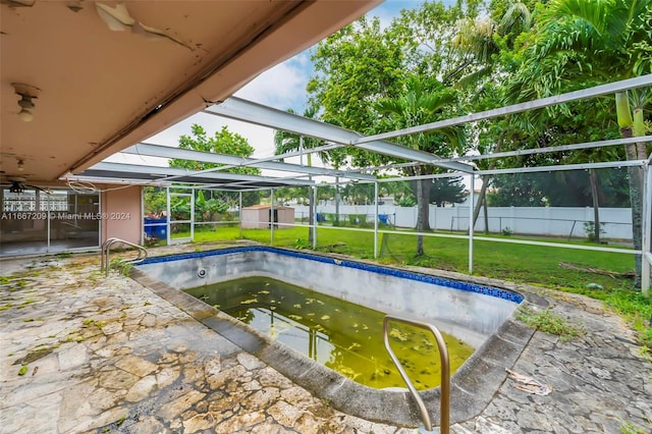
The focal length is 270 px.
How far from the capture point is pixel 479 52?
26.5ft

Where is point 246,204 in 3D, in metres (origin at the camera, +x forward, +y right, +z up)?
(17.17, -5.12, 0.81)

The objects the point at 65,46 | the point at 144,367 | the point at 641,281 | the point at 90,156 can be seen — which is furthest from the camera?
the point at 641,281

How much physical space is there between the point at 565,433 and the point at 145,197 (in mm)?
12487

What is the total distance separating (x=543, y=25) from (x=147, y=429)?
21.7ft

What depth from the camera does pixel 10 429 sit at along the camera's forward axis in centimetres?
177

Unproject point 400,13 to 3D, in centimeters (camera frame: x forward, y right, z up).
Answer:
(937, 261, 709)

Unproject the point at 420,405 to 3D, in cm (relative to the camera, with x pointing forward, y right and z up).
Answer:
(170, 60, -120)

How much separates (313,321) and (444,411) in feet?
14.4

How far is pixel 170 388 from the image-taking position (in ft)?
7.18

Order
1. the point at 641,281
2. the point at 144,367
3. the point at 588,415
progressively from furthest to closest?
the point at 641,281, the point at 144,367, the point at 588,415

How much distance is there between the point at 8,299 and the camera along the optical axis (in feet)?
13.9

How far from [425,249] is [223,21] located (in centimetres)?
781

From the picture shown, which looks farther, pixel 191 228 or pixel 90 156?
pixel 191 228

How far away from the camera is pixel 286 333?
5.03 metres

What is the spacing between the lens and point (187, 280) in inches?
300

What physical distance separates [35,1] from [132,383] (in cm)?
260

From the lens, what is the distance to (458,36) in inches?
318

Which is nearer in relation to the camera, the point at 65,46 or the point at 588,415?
the point at 65,46

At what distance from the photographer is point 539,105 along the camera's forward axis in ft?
8.02

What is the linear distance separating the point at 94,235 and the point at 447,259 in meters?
11.4

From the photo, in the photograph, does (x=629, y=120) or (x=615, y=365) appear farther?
(x=629, y=120)

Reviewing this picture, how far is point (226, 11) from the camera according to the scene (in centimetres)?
94
